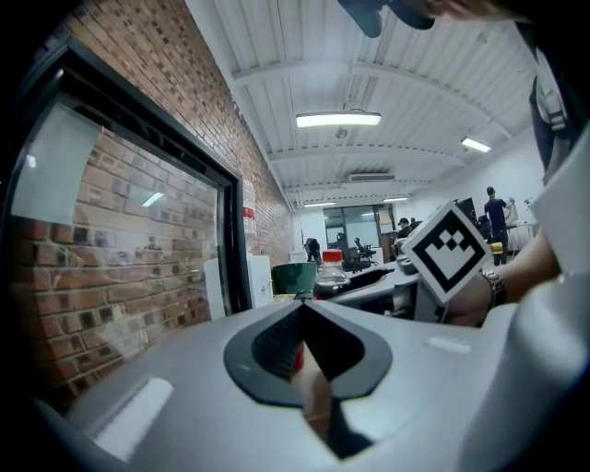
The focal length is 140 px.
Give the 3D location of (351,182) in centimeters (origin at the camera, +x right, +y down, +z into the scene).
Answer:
(150.9, -143.3, 371.4)

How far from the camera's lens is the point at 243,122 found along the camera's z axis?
1350 millimetres

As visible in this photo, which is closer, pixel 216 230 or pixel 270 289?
pixel 216 230

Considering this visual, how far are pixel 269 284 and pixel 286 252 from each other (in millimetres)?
2652

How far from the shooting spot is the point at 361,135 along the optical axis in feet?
7.536

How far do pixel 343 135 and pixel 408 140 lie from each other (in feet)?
6.057

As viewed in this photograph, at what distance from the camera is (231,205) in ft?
0.879

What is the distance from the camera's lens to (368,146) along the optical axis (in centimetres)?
258.8

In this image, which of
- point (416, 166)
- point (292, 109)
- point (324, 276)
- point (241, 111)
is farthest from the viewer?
point (416, 166)

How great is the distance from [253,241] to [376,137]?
312.1 cm

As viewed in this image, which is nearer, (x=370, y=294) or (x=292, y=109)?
(x=370, y=294)

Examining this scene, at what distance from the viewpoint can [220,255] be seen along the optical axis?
244 millimetres

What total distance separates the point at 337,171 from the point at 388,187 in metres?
1.834

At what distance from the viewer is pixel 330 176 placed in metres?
3.763

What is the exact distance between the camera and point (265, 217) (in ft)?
6.640

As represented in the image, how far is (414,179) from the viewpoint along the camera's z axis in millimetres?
3826

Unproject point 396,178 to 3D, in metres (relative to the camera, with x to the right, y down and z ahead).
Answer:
(3.190, -1.786, 3.830)
